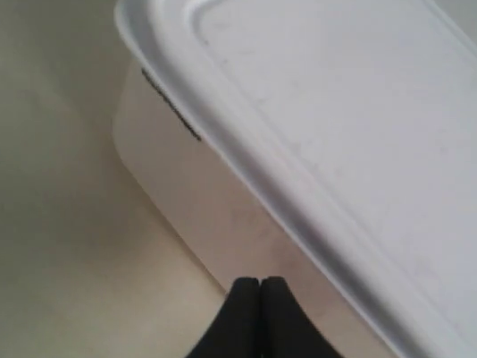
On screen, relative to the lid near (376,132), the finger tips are lower.
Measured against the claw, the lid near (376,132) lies right.
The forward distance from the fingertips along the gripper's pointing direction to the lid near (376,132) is 0.042 m.
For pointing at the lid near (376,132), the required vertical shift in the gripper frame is up.
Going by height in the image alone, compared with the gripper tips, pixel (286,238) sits higher.
